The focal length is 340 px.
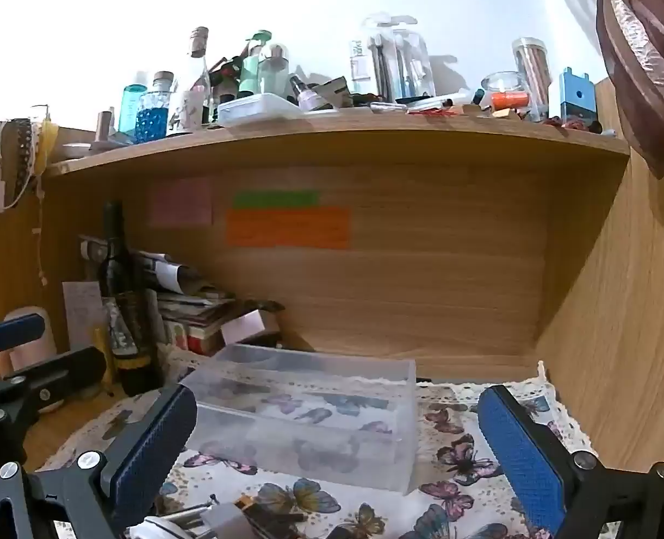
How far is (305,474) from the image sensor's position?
29.0 centimetres

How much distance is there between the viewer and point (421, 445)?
33.4cm

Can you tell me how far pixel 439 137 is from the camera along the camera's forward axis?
0.953 ft

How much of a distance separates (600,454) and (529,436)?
309 mm

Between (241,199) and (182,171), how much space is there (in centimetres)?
11.3

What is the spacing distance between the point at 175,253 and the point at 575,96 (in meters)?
0.669

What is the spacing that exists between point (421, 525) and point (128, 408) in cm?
39.8

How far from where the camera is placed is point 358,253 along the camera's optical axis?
20.42 inches

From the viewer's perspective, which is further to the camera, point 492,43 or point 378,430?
point 492,43

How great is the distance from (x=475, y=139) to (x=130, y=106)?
19.87 inches

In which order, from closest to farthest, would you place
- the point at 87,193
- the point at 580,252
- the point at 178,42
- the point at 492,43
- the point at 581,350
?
the point at 581,350, the point at 580,252, the point at 492,43, the point at 87,193, the point at 178,42

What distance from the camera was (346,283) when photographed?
530 mm

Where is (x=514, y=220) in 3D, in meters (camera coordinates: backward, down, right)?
(-0.456, -0.079, 0.277)

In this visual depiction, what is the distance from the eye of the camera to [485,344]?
1.627ft

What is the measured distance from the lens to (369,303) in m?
0.528

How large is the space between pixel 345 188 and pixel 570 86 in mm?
355

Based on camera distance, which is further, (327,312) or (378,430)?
(327,312)

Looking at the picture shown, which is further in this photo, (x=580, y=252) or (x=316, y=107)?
(x=580, y=252)

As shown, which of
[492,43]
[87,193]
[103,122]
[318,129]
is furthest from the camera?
[87,193]

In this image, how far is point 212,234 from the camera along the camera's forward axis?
56.3 cm

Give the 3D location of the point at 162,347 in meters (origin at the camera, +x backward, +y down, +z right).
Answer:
(-0.465, 0.117, -0.263)

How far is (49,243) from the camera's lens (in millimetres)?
407

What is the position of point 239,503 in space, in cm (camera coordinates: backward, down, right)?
(-24.2, 21.0, -8.5)
